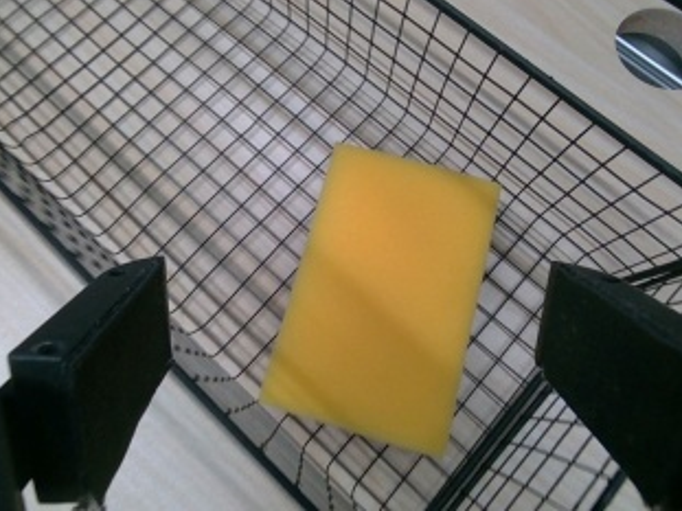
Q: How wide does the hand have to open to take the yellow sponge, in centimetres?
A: 6.4
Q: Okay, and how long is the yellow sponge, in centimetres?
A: 10.4
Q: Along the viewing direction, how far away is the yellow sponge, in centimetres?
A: 16.9
